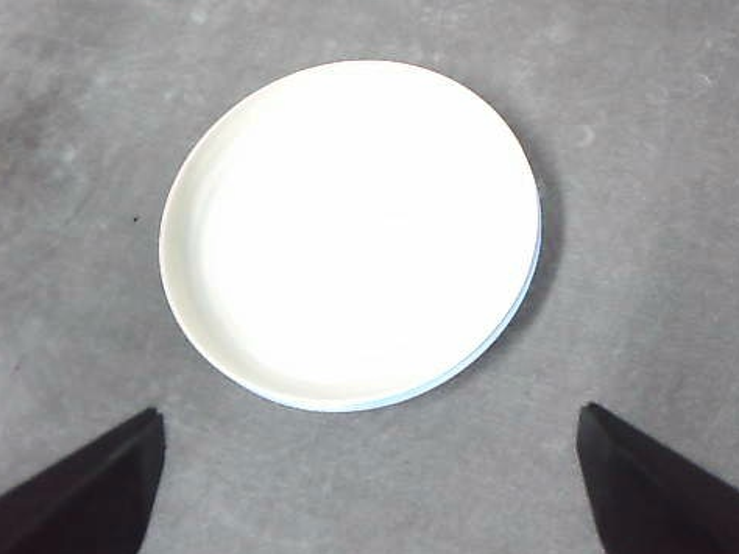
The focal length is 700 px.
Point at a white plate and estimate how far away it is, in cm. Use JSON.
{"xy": [350, 247], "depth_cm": 39.9}
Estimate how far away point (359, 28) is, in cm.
47.8
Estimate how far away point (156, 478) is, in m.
0.12
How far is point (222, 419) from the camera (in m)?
0.37
